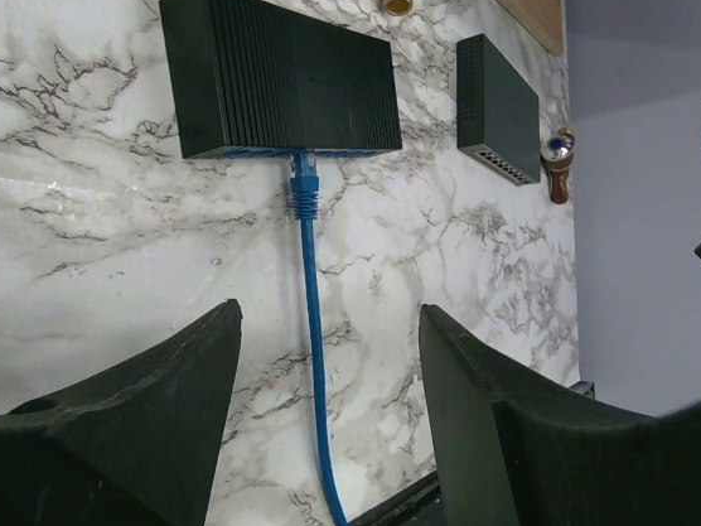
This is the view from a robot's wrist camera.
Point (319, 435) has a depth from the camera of 0.267 metres.
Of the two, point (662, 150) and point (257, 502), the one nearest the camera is point (257, 502).
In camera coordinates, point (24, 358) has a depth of 0.160 metres.
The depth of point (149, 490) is 0.082 metres.
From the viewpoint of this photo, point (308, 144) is 0.234 metres away.
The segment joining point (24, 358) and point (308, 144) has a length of 0.144 metres.
